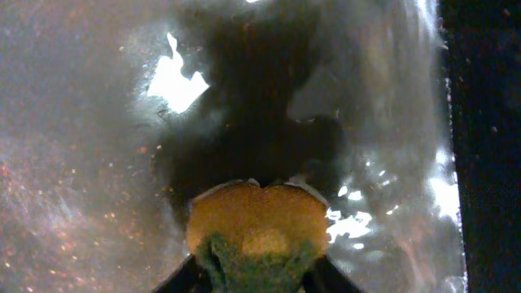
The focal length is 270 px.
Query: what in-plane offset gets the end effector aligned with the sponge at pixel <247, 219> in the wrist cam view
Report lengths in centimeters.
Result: Left 0.3 centimetres, up 1.9 centimetres
